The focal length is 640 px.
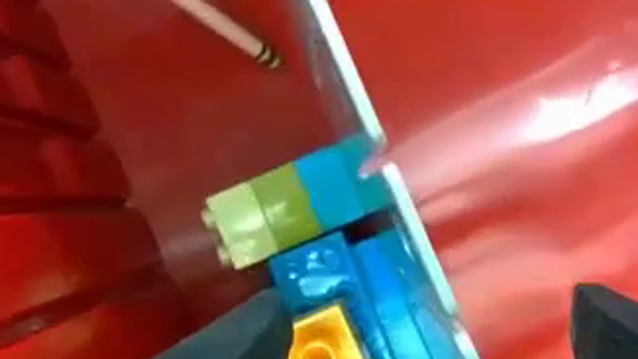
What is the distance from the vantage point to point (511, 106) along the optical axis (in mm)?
285

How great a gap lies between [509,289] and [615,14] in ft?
0.449

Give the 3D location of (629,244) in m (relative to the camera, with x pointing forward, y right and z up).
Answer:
(0.280, 0.143, -0.030)

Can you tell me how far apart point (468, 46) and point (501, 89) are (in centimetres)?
2.5

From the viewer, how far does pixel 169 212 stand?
29.0 centimetres

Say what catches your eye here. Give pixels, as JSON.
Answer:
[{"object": "upright divider", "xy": [332, 24]}]

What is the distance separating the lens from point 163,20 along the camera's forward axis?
0.293 m

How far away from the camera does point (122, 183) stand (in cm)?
28.6

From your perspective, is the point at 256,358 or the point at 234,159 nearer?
the point at 256,358

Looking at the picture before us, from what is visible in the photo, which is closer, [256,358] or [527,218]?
[256,358]

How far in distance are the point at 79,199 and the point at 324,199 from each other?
93 mm

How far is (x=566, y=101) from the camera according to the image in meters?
0.284

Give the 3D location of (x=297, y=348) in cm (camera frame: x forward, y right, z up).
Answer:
(21.0, -0.7, -5.6)

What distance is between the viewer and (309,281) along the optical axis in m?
0.227

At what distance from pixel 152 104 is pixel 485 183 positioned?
15.4 centimetres

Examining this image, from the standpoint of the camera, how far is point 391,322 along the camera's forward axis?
0.757 ft

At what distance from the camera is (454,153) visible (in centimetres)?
28.4
